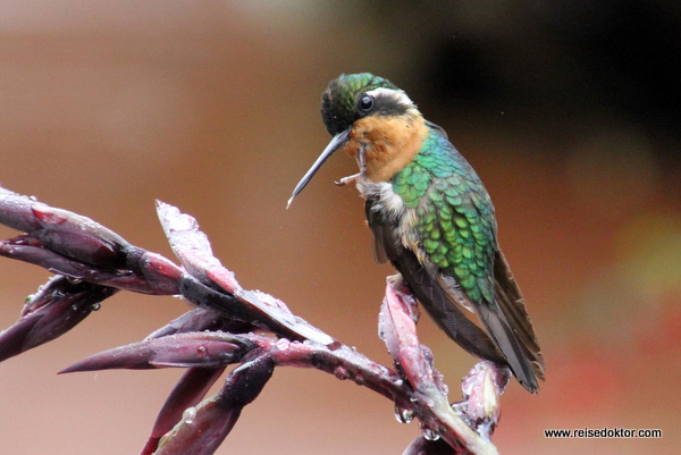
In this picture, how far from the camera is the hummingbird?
0.218 m
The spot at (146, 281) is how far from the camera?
0.161 m
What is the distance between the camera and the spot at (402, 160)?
0.229 m
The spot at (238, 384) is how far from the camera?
0.151 m
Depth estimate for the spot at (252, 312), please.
0.157 m
